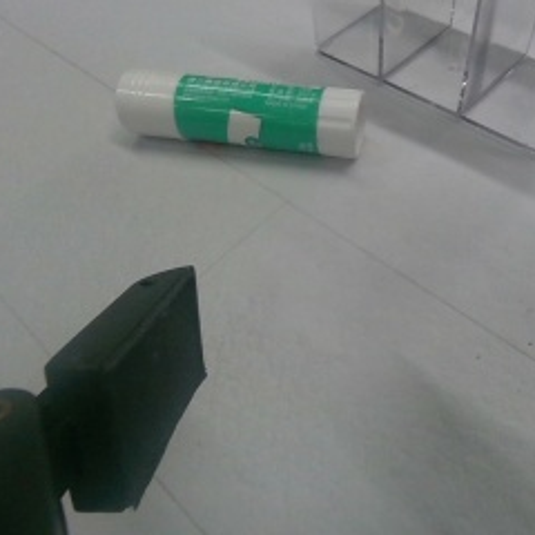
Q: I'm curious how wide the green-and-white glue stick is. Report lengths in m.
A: roughly 0.023 meters
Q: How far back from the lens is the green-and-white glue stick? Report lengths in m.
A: roughly 0.183 meters
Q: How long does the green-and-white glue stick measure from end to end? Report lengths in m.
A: roughly 0.097 meters
